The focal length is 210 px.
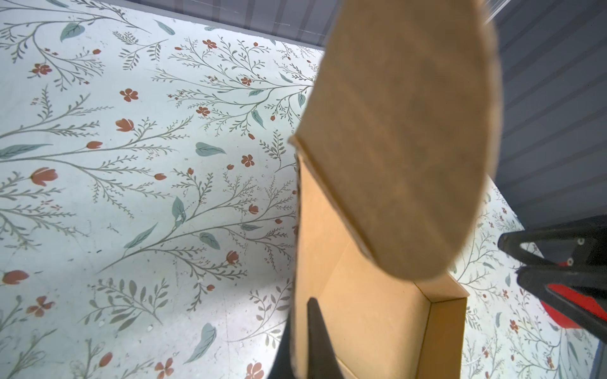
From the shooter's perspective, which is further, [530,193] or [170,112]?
[530,193]

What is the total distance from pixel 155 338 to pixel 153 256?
5.9cm

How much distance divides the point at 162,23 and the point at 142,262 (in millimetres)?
306

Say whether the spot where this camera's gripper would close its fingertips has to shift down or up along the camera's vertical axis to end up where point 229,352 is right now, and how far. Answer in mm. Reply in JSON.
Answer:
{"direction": "down", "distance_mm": 77}

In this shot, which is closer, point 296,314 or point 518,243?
point 296,314

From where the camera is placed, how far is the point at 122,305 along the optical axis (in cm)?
16.4

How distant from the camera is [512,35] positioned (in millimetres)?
534

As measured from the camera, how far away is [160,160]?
0.221 m

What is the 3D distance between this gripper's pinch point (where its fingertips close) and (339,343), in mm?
158

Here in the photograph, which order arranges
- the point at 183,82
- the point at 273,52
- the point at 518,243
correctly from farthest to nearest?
1. the point at 273,52
2. the point at 183,82
3. the point at 518,243

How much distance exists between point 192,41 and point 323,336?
38.1cm

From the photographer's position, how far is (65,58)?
223mm

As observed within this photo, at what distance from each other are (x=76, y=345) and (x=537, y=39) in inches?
35.36

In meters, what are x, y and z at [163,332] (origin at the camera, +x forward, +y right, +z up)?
(0.167, -0.111, -0.105)

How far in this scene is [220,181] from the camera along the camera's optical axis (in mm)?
239

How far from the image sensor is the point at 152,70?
26.1 cm

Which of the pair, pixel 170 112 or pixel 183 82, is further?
pixel 183 82

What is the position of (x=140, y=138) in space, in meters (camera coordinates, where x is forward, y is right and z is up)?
(0.221, -0.170, 0.049)

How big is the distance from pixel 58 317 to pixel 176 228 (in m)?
0.088

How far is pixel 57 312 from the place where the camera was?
14.9 cm

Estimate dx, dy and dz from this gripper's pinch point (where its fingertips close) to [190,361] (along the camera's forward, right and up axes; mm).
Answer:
(72, -88, -75)

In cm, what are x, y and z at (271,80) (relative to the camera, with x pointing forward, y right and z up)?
(34.5, -5.3, 16.5)

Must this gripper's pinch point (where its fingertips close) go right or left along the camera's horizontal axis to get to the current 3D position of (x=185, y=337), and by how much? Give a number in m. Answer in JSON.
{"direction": "left", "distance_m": 0.095}

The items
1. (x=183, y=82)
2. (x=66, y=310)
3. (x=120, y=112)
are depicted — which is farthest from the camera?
(x=183, y=82)

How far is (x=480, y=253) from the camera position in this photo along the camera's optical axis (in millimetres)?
388

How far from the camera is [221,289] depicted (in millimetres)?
196

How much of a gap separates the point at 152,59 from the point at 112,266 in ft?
0.770
